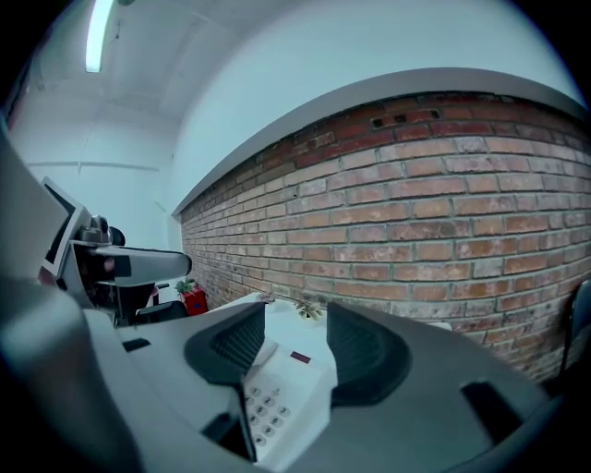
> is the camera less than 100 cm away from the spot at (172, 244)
No.
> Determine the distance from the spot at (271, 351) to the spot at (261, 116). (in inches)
27 in.
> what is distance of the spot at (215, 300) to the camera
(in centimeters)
103 cm.
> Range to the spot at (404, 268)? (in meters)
0.32 m.
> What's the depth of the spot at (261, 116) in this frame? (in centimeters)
42 cm.
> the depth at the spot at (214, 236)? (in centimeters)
94 cm.
